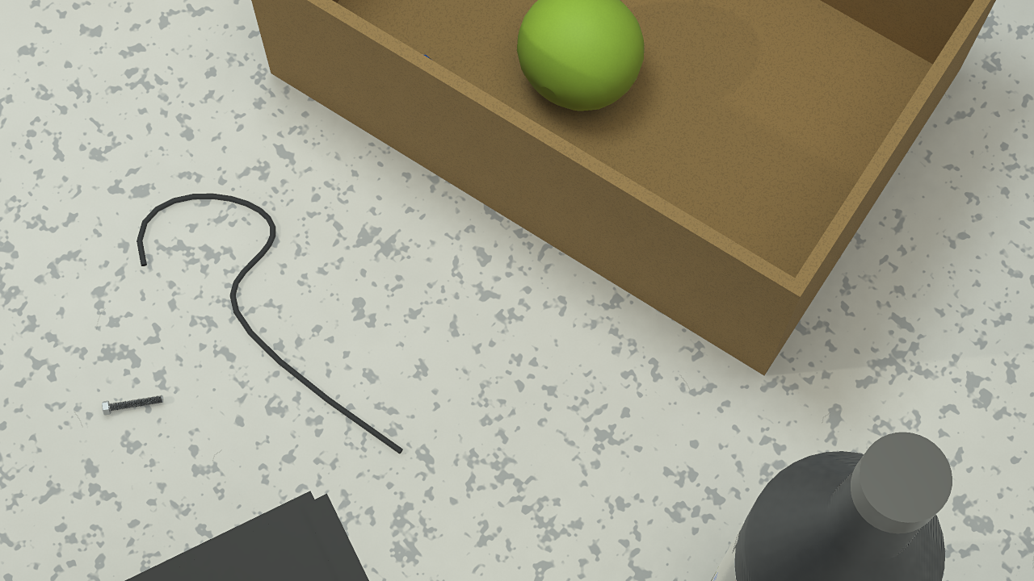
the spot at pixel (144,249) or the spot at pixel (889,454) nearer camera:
spot at pixel (889,454)
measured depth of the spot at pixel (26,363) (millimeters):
935
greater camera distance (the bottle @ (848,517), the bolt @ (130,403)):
bolt
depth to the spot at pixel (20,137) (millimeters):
975
